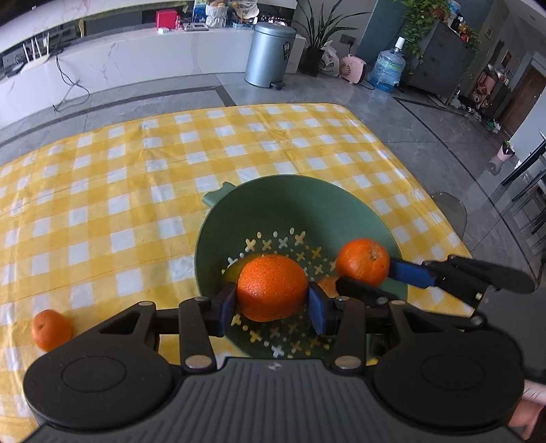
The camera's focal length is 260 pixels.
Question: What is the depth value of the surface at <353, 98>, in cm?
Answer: about 165.9 cm

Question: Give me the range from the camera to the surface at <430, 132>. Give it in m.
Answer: about 1.742 m

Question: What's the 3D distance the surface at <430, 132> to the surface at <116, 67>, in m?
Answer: about 2.355 m

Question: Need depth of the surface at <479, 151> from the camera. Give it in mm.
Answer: about 2025 mm

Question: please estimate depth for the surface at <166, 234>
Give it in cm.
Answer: about 28.2 cm

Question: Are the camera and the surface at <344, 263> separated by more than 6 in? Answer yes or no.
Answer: yes

